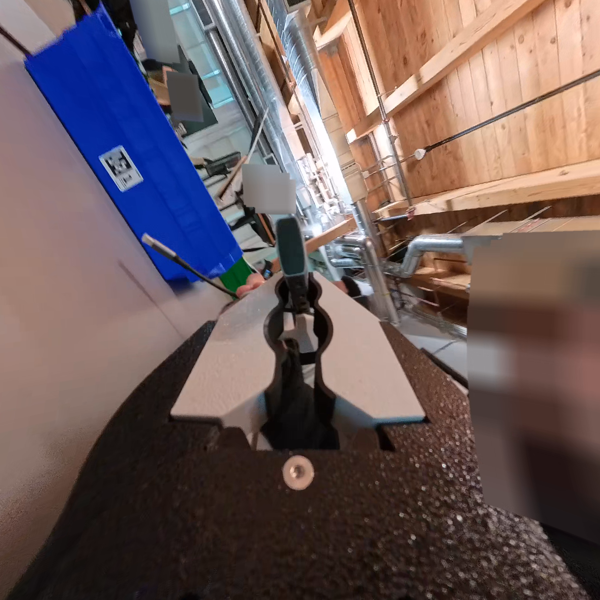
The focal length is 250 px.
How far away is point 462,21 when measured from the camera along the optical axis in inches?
85.88

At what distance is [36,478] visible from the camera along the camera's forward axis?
0.09 metres

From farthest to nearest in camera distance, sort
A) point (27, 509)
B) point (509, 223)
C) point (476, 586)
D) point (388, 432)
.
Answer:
1. point (509, 223)
2. point (27, 509)
3. point (388, 432)
4. point (476, 586)

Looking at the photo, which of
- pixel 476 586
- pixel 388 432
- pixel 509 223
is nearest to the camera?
pixel 476 586

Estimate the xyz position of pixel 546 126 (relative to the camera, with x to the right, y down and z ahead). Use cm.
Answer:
(198.8, -139.6, 202.8)

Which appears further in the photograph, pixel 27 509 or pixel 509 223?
pixel 509 223

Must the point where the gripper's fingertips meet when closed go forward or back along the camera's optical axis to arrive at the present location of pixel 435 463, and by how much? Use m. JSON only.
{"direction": "back", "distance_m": 0.097}

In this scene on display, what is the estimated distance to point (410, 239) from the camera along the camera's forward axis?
423.2 cm

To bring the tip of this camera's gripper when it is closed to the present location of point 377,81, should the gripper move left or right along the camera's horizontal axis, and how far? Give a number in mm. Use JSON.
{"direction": "right", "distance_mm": 1013}

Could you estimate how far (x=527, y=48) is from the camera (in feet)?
6.24

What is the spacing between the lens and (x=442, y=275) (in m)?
3.81

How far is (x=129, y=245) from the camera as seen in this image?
280 mm

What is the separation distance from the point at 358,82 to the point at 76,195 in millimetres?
4658

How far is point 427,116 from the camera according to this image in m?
2.92

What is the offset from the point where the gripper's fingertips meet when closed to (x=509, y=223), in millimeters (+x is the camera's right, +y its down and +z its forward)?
(1755, -624, 1952)

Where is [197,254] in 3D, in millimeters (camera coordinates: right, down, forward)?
(-129, -57, 316)

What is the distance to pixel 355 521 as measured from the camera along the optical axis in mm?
44

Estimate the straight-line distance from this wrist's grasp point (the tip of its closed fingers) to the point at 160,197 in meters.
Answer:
0.25

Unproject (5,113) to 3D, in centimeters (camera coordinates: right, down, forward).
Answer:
(-22.3, -14.1, 19.1)

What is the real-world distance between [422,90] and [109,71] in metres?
3.30

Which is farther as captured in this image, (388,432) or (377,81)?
(377,81)

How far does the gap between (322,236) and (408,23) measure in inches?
99.54

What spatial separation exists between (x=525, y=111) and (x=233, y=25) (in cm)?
552.6

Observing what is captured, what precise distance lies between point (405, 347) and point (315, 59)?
425.9 cm

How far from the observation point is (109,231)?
0.25 meters

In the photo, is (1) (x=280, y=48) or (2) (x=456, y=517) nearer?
(2) (x=456, y=517)

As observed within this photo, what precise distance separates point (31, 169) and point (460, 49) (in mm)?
2949
